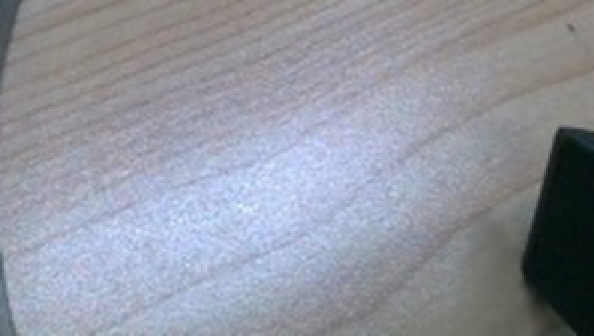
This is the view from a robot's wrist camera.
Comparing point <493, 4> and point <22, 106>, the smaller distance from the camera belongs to point <22, 106>.
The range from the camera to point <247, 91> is 10.8 centimetres.
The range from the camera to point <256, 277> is 9.6 centimetres.
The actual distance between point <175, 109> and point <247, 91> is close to 1.2 centimetres.
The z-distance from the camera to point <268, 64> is 11.1 centimetres.
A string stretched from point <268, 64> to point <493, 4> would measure 4.3 centimetres.
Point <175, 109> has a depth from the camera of 10.4 centimetres.
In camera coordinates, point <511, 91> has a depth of 11.8 centimetres.
